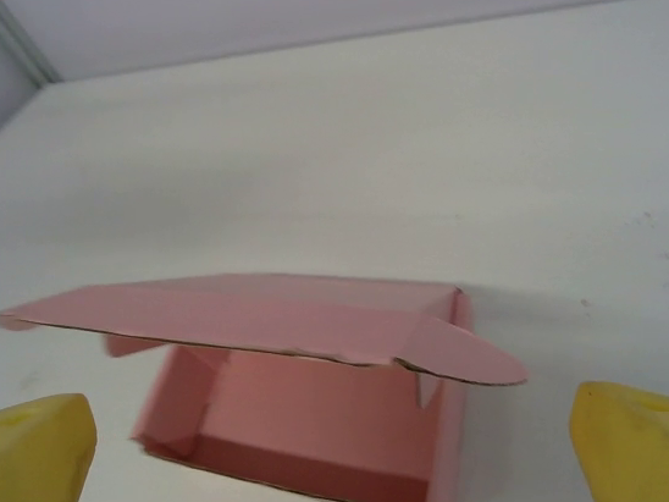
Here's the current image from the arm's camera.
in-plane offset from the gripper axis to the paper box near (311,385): 0.007 metres to the left, then 0.126 metres down.
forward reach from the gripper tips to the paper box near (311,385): 0.134 metres.
